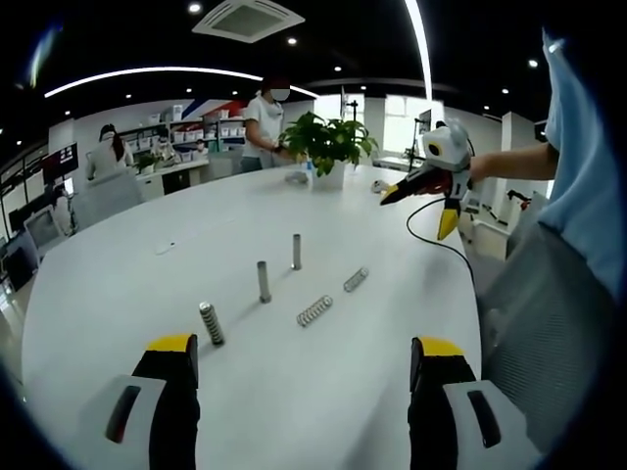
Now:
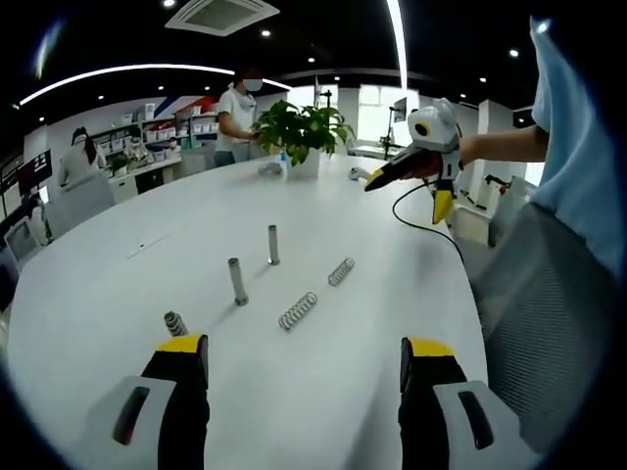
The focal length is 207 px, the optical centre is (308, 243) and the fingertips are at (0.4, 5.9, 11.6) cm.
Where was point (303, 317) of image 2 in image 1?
[319, 316]
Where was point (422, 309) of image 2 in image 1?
[427, 317]
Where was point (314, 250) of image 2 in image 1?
[334, 258]
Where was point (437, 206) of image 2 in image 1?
[443, 223]
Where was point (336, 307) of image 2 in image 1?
[350, 311]
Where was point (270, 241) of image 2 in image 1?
[294, 248]
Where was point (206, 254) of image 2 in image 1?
[232, 256]
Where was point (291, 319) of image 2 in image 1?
[308, 317]
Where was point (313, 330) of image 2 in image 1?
[327, 331]
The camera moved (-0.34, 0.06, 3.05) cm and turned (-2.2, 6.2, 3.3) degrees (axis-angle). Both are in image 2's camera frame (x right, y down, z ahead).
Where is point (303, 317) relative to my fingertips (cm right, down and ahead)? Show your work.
Same point in image 1: (319, 316)
Lens distortion: too large to triangulate
Depth by eye ≈ 21.3 cm
Right of the camera ≈ -0.6 cm
Down from the camera ≈ 8.0 cm
From the fingertips = (right, down, depth) − fingertips = (-0.6, 8.0, 21.3) − (0.4, 5.9, 11.6) = (-1.0, 2.1, 9.7) cm
Between the fingers? no
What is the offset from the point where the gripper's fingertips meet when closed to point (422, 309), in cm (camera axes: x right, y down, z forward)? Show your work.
Same point in image 1: (427, 317)
Lens distortion: too large to triangulate
Depth by eye ≈ 21.5 cm
Right of the camera ≈ 13.9 cm
Down from the camera ≈ 8.2 cm
From the fingertips = (right, down, depth) − fingertips = (13.9, 8.2, 21.5) − (0.4, 5.9, 11.6) = (13.5, 2.3, 9.9) cm
Between the fingers? no
